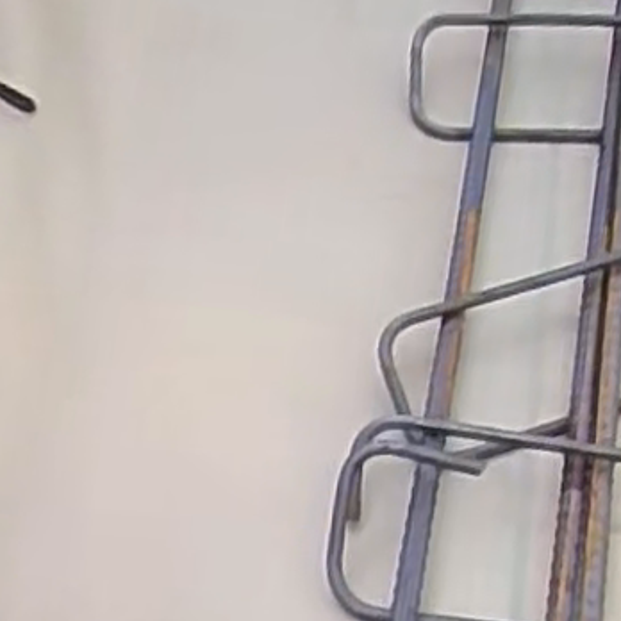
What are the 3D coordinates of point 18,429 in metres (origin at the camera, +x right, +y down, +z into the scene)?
(-0.141, 0.058, 0.633)

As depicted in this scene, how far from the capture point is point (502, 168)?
2.522 ft

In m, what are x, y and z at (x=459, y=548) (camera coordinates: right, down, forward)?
(0.068, 0.109, 0.572)

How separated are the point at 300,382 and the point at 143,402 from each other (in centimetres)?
7.8

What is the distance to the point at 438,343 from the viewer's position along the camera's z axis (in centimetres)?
65.1

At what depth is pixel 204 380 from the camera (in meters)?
0.635

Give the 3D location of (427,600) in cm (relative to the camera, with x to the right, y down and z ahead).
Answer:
(5.2, 13.0, 56.4)

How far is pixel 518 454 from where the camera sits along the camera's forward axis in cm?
59.7

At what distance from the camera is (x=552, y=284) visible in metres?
0.660

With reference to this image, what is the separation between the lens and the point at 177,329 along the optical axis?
0.653m

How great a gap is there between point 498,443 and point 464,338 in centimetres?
7.1

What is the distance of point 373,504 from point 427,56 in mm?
334

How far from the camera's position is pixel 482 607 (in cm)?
55.6

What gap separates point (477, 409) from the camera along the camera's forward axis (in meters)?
0.638

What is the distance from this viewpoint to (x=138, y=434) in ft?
2.053

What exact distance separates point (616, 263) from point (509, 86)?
0.193 meters

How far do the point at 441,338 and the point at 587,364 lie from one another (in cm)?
7.6
